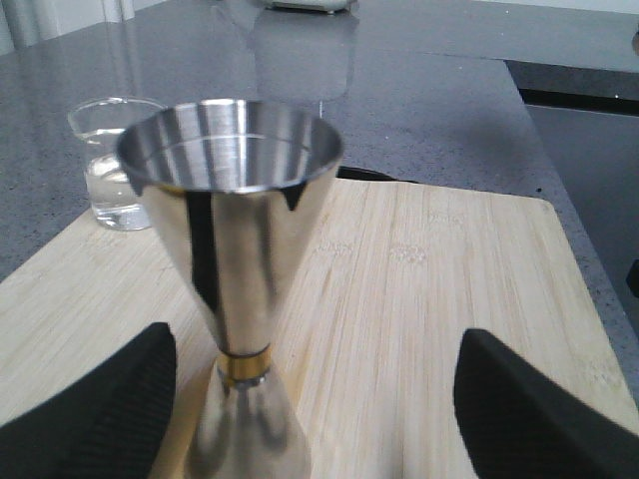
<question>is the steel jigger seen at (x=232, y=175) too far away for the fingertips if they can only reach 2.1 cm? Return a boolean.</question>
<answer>True</answer>
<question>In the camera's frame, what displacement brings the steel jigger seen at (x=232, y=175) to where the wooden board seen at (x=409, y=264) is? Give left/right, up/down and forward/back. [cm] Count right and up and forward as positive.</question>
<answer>[6.9, -3.5, 14.2]</answer>
